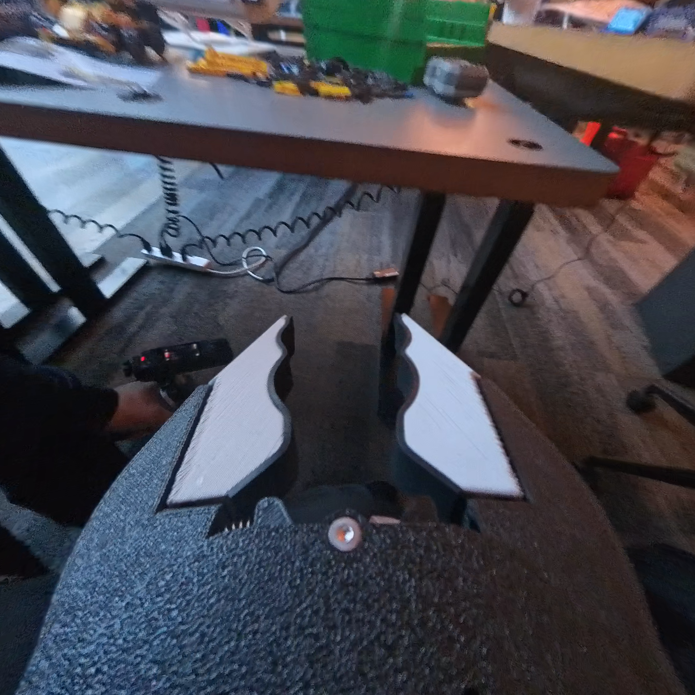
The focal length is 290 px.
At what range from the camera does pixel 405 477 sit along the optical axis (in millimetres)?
74

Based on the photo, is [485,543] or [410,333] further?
[410,333]

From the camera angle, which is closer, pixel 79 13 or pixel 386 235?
pixel 79 13

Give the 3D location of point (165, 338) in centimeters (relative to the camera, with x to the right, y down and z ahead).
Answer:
(-59.4, -2.8, 95.3)

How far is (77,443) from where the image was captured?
37.3 cm

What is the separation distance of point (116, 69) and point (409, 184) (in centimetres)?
39.1

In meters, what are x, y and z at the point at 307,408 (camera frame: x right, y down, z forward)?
(-0.114, 0.173, 0.832)

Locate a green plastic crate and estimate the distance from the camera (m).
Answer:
[365, 41], 0.495 m

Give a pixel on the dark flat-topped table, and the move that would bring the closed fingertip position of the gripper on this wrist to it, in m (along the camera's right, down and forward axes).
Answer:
(338,124), offset (-0.008, -0.209, 0.138)

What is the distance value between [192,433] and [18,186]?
3.600 ft

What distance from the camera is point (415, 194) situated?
5.952 feet

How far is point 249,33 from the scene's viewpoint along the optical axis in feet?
2.063

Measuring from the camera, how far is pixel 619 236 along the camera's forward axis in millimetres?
1660

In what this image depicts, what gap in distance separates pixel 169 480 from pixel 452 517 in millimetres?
63

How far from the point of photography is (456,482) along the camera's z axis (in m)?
0.064

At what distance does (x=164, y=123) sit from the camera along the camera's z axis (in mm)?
261

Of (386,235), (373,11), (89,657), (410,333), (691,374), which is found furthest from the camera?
(386,235)

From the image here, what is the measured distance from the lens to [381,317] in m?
1.060

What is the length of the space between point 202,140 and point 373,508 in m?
0.344
